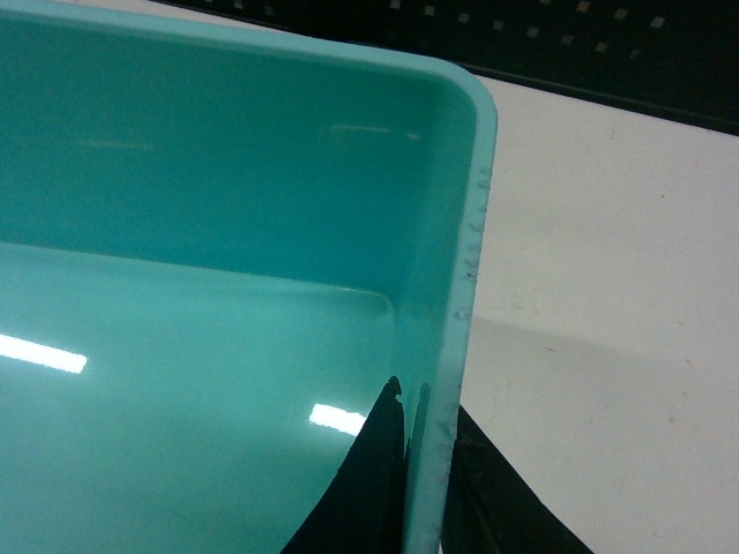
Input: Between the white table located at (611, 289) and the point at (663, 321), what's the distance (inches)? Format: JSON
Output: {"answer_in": 0.9}
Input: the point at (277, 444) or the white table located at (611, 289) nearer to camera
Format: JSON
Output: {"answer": "point at (277, 444)"}
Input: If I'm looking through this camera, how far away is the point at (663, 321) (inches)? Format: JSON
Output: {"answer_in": 7.3}
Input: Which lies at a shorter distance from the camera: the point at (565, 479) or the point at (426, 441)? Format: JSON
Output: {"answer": "point at (426, 441)"}
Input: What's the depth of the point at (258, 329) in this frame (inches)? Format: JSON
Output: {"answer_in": 6.5}
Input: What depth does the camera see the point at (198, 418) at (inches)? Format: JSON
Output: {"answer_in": 6.2}
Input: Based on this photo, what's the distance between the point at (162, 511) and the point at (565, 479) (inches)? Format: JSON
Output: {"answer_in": 5.3}
